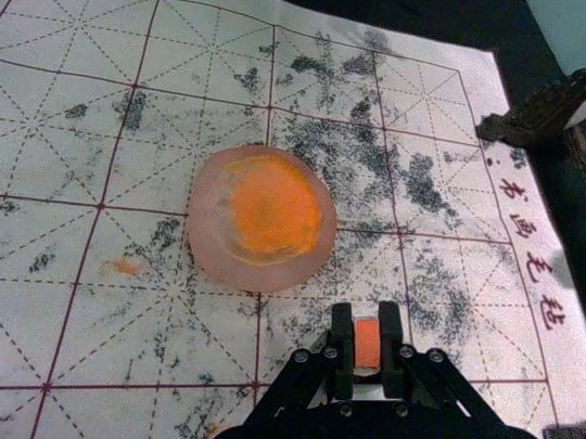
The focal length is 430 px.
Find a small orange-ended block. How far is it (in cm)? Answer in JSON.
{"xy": [367, 336], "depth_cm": 15.6}
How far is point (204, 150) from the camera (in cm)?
30.1
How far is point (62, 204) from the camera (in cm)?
25.1
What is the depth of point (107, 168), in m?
0.27
